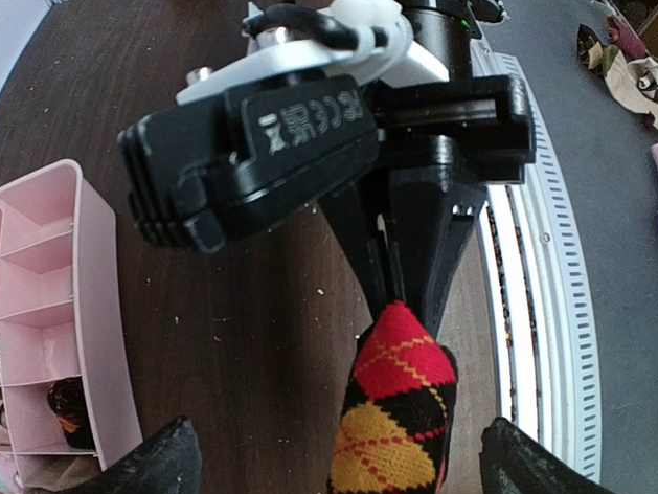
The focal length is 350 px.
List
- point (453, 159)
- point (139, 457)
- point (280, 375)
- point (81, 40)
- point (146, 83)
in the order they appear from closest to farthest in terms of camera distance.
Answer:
point (139, 457)
point (453, 159)
point (280, 375)
point (146, 83)
point (81, 40)

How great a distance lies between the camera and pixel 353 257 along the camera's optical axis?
0.133 meters

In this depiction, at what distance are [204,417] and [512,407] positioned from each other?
0.278 m

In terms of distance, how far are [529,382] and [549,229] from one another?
16.1 cm

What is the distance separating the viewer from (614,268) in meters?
0.314

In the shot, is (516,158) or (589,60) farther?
(589,60)

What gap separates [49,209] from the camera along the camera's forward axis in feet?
0.941

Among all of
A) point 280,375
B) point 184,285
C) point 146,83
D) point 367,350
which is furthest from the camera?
point 146,83

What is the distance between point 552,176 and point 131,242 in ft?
1.515

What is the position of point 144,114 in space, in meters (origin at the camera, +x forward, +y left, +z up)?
(0.360, 0.218, 0.158)

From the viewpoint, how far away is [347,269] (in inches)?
12.17

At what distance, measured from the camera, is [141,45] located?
40.2cm

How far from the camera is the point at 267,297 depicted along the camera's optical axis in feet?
0.985

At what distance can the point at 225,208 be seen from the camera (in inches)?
1.99

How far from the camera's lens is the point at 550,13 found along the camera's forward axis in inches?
18.27

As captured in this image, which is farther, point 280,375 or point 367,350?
point 280,375

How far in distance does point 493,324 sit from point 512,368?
0.047 m

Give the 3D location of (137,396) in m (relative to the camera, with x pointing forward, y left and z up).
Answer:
(0.267, 0.174, -0.133)

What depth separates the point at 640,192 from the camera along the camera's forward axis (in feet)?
1.145

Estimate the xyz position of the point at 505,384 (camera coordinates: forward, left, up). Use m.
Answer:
(0.279, -0.162, -0.125)

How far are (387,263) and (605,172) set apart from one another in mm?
417

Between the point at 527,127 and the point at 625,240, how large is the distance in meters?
0.381

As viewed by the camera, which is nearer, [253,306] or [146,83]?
[253,306]
